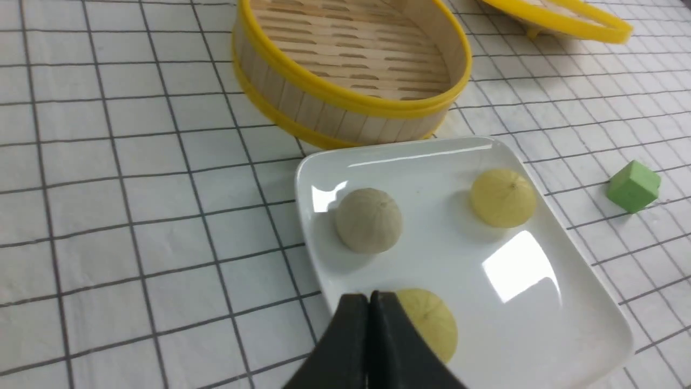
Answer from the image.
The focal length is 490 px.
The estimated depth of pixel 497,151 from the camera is 47.6 centimeters.
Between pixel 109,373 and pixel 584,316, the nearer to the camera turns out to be pixel 109,373.
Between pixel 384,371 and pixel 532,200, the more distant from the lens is pixel 532,200.
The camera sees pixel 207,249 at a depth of 35.2 centimeters.
